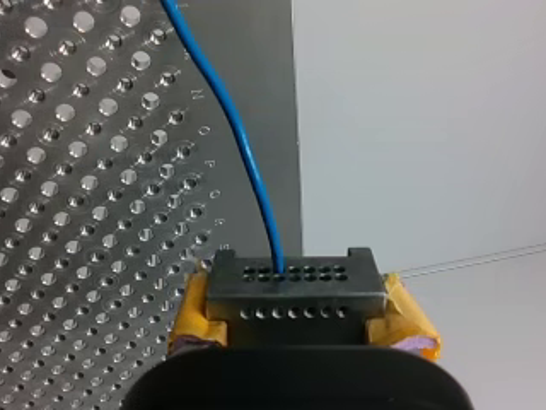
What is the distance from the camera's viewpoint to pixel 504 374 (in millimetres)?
1064

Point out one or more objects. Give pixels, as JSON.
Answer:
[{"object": "cable", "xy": [251, 161]}]

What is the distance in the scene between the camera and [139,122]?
258mm

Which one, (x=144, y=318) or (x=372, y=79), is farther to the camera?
(x=372, y=79)

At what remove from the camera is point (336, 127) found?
100.8cm

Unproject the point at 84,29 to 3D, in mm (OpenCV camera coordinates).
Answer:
(-82, -76, 230)

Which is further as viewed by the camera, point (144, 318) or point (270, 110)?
point (144, 318)

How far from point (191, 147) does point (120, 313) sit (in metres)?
0.127

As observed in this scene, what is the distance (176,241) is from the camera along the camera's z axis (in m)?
0.305

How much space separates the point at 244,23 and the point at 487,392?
3.367ft

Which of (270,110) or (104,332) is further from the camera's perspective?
(104,332)

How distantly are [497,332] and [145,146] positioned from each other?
1.107m

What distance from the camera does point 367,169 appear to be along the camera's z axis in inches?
42.76

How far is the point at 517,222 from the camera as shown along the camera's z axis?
128.7 centimetres

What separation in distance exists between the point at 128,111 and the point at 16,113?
50 millimetres

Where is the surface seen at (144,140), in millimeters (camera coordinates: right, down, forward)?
(-65, -32, 264)

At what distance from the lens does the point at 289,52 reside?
0.824ft

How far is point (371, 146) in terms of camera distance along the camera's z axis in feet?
3.457
